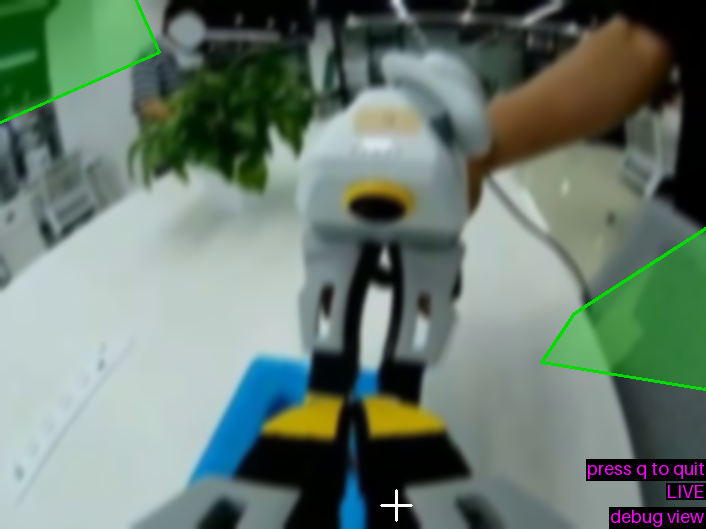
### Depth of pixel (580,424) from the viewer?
0.231 metres.

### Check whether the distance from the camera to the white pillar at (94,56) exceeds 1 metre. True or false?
True

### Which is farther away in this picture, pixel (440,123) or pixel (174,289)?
The farther one is pixel (174,289).

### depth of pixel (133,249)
Pixel (133,249) sits about 0.601 metres away.

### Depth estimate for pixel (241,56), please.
Estimated at 0.549 metres.

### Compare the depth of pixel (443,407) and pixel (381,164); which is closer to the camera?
Looks like pixel (381,164).

